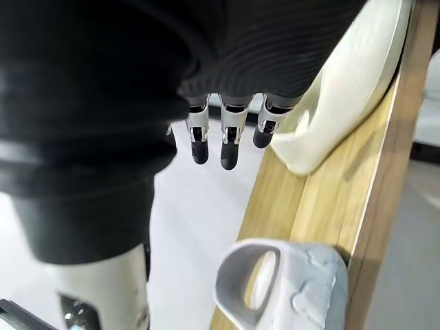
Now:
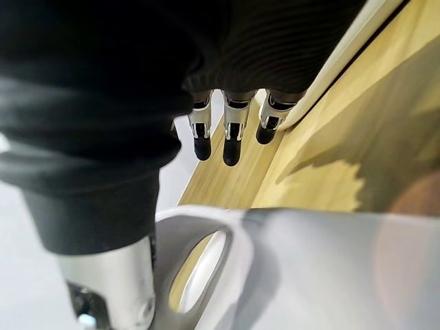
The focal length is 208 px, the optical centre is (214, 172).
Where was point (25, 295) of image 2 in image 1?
hidden
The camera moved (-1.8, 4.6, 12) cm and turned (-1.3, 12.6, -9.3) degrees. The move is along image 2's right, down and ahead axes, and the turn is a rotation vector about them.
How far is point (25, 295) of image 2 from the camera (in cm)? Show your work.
Same point in image 1: hidden, so can't triangulate
Estimated depth ≈ 28.6 cm
